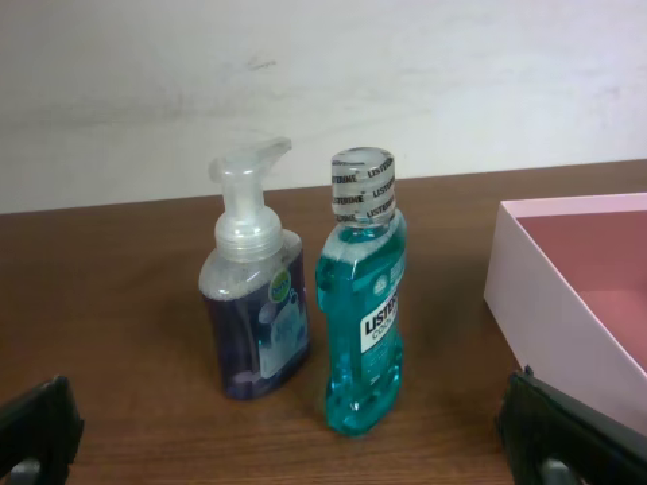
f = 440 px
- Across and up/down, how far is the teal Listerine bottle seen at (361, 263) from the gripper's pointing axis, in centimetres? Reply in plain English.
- It's 3.4 cm to the right and 3.0 cm down in the gripper's frame.
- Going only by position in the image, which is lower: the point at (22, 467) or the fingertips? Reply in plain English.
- In the image, the point at (22, 467) appears lower than the fingertips.
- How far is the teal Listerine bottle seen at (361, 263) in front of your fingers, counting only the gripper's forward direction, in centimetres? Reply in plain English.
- That'd be 11.5 cm.
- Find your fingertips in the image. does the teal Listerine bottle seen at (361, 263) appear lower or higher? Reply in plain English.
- The teal Listerine bottle seen at (361, 263) is higher in the image.
